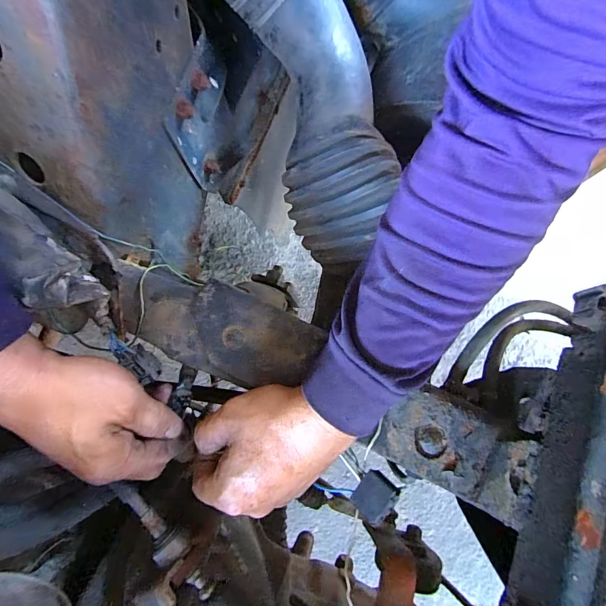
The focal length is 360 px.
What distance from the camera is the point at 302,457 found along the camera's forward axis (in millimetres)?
244

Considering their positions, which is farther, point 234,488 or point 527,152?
point 234,488

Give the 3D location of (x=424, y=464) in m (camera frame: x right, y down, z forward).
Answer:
(0.097, 0.130, 0.288)

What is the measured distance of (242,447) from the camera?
0.804ft

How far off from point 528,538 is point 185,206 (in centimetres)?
42.2

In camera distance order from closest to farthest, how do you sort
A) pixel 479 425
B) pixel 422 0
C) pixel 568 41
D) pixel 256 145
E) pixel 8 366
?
pixel 568 41 → pixel 8 366 → pixel 479 425 → pixel 422 0 → pixel 256 145

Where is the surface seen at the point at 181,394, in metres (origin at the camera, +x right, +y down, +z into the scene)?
(-0.107, 0.081, 0.318)

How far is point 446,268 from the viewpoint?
0.702ft

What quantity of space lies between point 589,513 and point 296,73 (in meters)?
0.396

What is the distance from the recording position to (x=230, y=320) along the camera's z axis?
315 millimetres

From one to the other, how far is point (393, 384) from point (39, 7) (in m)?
0.288

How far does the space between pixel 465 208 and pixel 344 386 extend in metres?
0.129

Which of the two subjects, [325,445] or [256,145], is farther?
[256,145]

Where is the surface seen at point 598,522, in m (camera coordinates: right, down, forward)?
(0.160, 0.119, 0.194)

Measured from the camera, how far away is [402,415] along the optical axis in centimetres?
29.8

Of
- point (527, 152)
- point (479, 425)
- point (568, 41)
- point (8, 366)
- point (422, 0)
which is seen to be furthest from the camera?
point (422, 0)

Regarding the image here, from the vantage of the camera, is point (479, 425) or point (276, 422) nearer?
point (276, 422)

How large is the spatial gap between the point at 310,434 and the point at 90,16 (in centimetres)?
28.8

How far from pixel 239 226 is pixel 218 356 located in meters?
0.743

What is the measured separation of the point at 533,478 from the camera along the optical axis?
0.274 meters

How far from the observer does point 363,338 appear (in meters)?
0.232

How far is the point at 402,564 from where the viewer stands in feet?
1.243

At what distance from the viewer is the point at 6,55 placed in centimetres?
21.2
